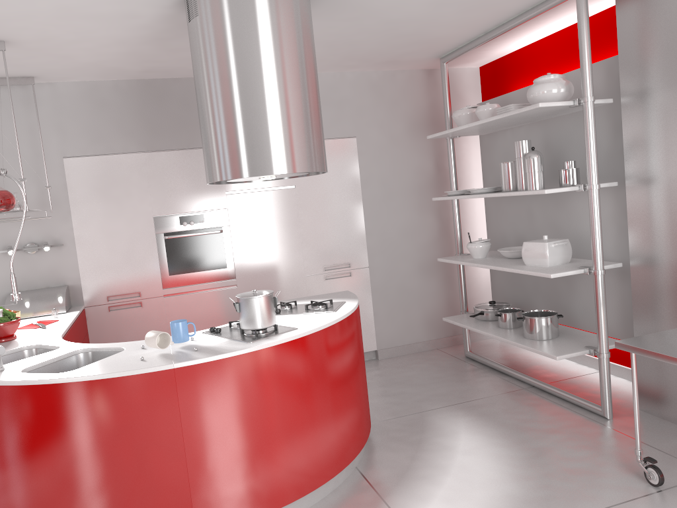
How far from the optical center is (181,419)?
252cm

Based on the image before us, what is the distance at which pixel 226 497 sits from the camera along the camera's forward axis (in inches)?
103

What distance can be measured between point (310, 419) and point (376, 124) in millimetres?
3136

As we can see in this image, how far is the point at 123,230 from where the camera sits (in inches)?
184

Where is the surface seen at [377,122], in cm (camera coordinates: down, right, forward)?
(-118, 35, 526)

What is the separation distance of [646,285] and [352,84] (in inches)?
115

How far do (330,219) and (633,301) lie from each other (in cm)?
253

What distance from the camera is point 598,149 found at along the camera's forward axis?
12.5 feet

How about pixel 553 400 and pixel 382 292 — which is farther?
pixel 382 292

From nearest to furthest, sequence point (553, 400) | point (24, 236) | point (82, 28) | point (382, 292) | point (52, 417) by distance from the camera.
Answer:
point (52, 417) → point (82, 28) → point (553, 400) → point (24, 236) → point (382, 292)

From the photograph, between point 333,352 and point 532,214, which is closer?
point 333,352

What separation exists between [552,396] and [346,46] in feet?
9.47

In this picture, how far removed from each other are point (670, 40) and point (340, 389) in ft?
8.41

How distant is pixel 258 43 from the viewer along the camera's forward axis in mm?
2771

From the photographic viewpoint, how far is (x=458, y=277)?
5113mm

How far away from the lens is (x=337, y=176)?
204 inches

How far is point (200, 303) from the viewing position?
4.88 metres

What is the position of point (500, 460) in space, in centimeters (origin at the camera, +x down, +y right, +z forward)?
(113, 89, 321)

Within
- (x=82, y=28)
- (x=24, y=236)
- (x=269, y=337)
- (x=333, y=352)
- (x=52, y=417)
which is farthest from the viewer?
(x=24, y=236)

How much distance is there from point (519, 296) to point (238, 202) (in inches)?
97.3

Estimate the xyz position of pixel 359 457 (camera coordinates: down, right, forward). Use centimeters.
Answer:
(117, 12, 338)

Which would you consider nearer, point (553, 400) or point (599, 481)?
point (599, 481)

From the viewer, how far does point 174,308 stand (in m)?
4.82
